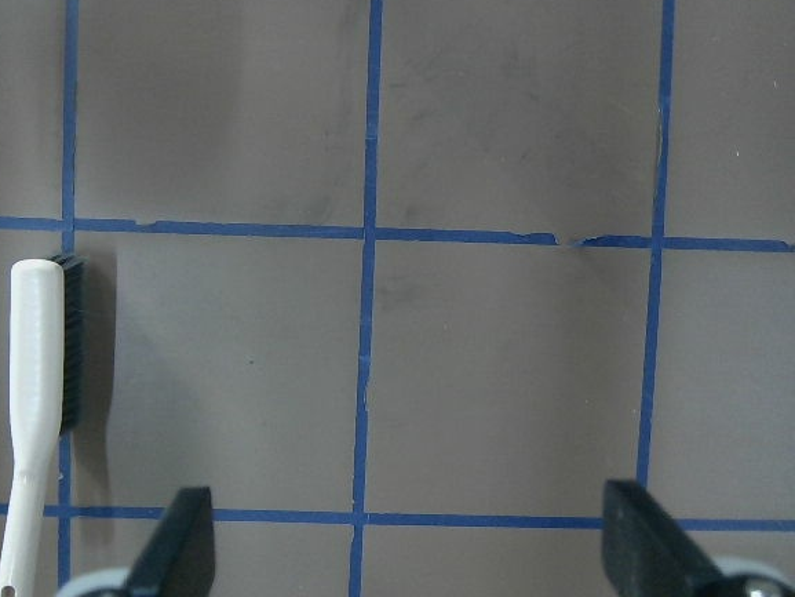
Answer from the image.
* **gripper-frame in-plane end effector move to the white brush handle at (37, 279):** left by 24.5 cm / up by 2.0 cm
